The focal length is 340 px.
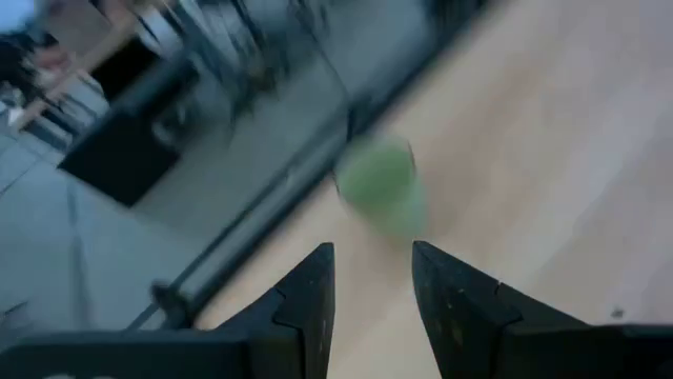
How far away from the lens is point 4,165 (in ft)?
11.677

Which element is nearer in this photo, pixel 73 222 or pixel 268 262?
pixel 268 262

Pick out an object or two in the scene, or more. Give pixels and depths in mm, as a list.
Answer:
- cup [381,188]: 333 mm

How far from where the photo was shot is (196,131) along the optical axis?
260.8 cm

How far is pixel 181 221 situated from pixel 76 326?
2.982ft

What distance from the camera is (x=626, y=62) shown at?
37.6 centimetres

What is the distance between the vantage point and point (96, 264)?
2.320m

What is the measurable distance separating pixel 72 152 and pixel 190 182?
708 millimetres

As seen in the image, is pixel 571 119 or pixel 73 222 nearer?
pixel 571 119

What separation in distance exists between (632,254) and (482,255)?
0.120 metres

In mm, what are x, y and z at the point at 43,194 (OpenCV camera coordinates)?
(-2867, 9, 3264)

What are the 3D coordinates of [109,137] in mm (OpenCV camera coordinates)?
(-1489, -362, 2188)

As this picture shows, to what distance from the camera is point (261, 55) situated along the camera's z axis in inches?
104.67

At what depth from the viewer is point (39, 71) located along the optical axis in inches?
72.28

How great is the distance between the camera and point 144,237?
2218mm

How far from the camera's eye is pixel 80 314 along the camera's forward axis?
2.128 m

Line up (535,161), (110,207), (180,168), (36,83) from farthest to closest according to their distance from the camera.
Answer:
(110,207) > (180,168) > (36,83) > (535,161)

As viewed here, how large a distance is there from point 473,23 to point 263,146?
173.8 centimetres
